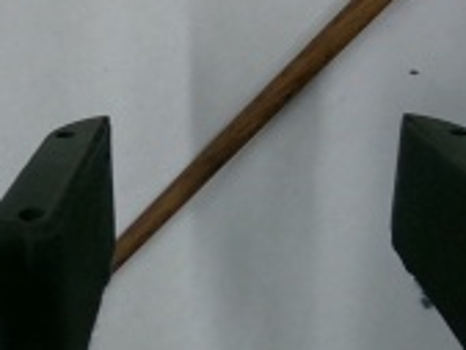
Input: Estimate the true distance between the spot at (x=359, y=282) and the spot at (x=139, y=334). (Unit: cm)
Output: Looks like 5.8 cm.
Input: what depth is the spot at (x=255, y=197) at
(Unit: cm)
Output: The spot at (x=255, y=197) sits about 14.3 cm away.
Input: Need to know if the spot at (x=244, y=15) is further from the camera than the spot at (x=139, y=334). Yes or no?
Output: no
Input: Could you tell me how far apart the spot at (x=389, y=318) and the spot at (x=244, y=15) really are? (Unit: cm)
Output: It comes to 8.1 cm.
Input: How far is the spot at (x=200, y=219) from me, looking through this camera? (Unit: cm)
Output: Its depth is about 14.7 cm.
